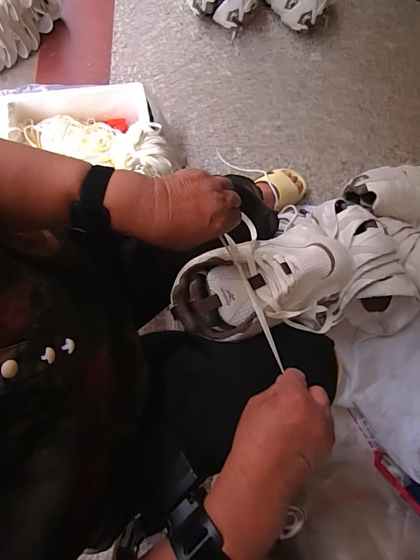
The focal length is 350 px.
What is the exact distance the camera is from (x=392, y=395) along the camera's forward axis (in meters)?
0.86

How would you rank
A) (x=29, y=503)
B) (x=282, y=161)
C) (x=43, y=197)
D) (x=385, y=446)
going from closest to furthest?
(x=29, y=503) < (x=43, y=197) < (x=385, y=446) < (x=282, y=161)

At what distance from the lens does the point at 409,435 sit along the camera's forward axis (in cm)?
82.7

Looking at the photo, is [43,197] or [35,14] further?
[35,14]

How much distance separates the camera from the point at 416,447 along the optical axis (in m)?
0.81

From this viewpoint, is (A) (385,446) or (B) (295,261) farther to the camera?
(A) (385,446)

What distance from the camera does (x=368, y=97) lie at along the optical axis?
1043mm

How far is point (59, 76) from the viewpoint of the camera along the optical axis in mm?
916

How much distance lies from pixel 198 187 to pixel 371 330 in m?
0.72

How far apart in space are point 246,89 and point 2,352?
3.318 feet

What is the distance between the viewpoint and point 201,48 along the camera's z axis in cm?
97.8

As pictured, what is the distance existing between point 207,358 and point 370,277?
476 millimetres

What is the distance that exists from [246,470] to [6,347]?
221 millimetres

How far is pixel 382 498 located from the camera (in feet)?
2.33

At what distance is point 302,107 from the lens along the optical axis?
1000 mm

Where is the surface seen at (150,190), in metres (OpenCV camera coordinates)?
(-0.059, -0.087, 0.311)

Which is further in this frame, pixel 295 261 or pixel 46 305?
pixel 295 261

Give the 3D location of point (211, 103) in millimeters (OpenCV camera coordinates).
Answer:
(-4, -525, 961)

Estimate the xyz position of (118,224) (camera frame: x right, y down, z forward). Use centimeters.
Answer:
(-8.8, -5.5, 30.8)

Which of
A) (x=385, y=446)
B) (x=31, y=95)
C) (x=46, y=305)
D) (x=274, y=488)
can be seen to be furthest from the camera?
(x=385, y=446)

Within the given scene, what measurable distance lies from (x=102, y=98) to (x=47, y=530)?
81.9 centimetres

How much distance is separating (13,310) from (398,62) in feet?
4.25

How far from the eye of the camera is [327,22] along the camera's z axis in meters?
1.03
